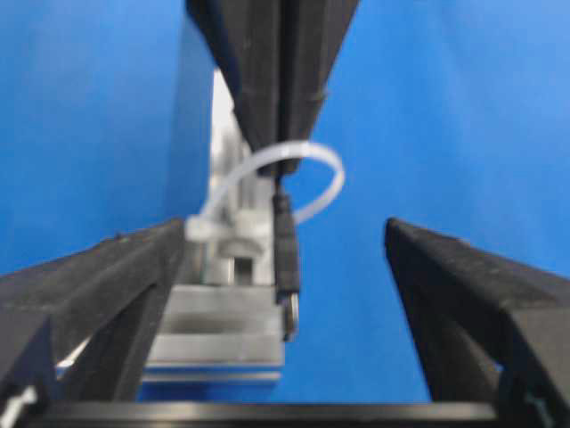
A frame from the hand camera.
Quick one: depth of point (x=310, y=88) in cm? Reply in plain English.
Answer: From where the picture was taken, point (x=310, y=88) is about 18.1 centimetres away.
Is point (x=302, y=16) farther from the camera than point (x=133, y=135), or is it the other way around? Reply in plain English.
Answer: Of point (x=302, y=16) and point (x=133, y=135), the one sitting further away is point (x=133, y=135).
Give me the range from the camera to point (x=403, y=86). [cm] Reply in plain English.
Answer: Relative to the camera, point (x=403, y=86) sits at a depth of 31.2 centimetres.
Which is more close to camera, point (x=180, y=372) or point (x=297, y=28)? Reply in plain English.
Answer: Of point (x=180, y=372) and point (x=297, y=28), the lower depth value goes to point (x=297, y=28).
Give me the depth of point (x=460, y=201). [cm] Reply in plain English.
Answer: In camera coordinates, point (x=460, y=201) has a depth of 27.3 centimetres.
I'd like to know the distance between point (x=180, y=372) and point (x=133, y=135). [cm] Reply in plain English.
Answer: Point (x=180, y=372) and point (x=133, y=135) are 13.0 centimetres apart.
